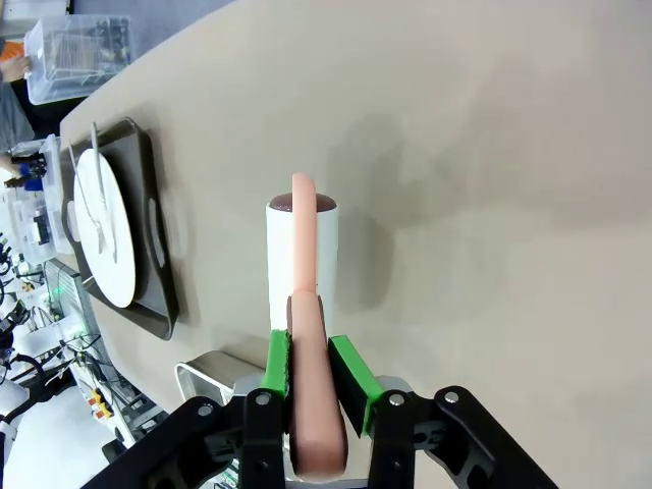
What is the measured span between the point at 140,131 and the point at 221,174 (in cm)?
13.9

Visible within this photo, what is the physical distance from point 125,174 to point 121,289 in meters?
0.217

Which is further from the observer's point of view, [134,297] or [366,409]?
[134,297]

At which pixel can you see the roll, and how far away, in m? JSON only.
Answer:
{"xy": [280, 260], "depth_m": 0.195}

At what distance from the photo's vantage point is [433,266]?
0.235m

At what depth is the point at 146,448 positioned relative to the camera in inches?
3.14

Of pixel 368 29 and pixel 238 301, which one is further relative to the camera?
pixel 238 301

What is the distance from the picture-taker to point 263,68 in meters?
0.265

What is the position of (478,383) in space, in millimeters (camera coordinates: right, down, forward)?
(109, 95, 238)

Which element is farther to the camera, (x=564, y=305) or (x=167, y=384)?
(x=167, y=384)

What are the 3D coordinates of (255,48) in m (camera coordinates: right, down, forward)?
(-0.059, -0.164, 0.263)

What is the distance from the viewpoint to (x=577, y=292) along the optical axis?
0.594 feet

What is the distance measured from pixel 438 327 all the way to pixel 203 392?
12.30 inches

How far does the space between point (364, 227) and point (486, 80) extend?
0.129 meters

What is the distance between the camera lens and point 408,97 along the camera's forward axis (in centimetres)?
20.8

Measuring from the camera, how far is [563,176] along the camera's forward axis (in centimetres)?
16.9

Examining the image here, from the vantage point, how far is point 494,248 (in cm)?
20.6

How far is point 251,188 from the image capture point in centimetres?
31.3
